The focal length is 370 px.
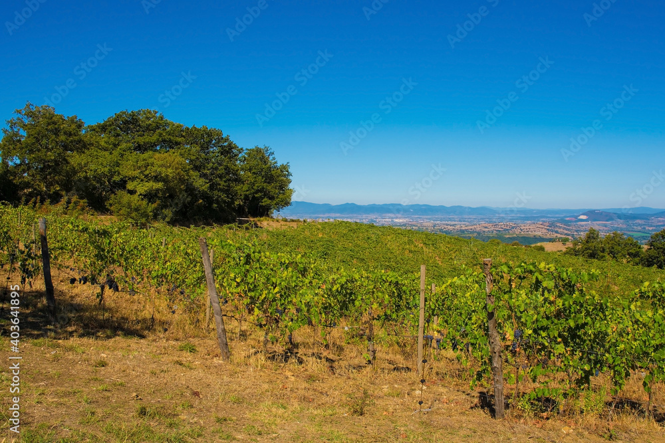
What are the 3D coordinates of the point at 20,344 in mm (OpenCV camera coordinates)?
(-5304, 2095, 6293)

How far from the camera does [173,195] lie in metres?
36.6

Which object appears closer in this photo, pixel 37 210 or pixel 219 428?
pixel 219 428

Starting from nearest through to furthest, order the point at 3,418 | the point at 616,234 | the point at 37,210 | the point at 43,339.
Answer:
the point at 3,418 < the point at 43,339 < the point at 37,210 < the point at 616,234

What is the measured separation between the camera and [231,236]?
25.0 m

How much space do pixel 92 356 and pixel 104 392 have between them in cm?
159

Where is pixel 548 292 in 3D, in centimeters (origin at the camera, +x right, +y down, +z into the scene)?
(318, 104, 543)

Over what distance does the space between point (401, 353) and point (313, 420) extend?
149 inches

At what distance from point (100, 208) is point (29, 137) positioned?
27.0ft

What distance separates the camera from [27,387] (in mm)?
4738

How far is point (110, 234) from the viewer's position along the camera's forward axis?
1086 cm

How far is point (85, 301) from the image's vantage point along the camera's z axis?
942cm

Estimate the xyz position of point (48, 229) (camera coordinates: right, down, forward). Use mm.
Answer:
(-9512, 267, 12367)

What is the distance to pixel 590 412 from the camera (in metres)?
5.33

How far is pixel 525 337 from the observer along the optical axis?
18.2ft

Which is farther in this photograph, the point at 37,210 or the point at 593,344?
the point at 37,210

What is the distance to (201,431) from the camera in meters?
4.38

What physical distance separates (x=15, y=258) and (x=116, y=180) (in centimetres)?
2643

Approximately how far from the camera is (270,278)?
7676 mm

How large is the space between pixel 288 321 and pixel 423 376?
278cm

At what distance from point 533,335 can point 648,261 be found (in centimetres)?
5395

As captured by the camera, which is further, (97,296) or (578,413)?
(97,296)

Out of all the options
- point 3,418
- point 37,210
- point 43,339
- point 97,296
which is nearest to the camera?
point 3,418
